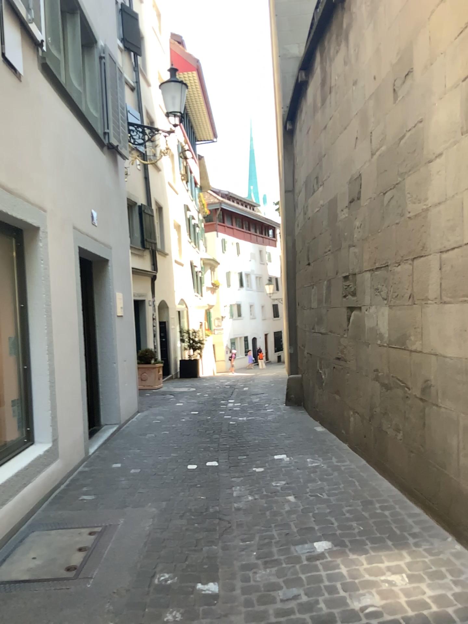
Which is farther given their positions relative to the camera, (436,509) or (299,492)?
(299,492)

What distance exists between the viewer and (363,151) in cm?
437

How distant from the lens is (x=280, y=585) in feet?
8.26

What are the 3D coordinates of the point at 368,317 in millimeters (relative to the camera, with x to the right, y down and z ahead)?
(1111, 56, 4332)

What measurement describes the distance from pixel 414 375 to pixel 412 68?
6.45 feet

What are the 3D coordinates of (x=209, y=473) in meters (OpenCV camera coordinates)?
(-0.22, 1.39, 4.43)

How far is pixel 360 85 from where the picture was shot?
175 inches

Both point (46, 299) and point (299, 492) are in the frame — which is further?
point (46, 299)

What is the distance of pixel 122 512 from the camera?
3551mm

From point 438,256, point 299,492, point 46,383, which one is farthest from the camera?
point 46,383

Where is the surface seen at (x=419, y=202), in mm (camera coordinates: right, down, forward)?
(1138, -666, 3205)

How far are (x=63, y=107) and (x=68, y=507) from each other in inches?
141

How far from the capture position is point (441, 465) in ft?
9.66

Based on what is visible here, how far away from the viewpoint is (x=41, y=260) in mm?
4090

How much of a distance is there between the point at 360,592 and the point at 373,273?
246 cm

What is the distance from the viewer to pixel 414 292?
331 centimetres

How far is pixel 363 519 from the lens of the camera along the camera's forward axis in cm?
320

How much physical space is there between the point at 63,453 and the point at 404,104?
12.0ft

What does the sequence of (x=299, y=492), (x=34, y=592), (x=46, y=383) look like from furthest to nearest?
(x=46, y=383), (x=299, y=492), (x=34, y=592)

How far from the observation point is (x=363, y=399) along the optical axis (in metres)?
4.45

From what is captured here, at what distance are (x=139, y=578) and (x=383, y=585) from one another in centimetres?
121

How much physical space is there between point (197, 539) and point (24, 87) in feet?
11.2
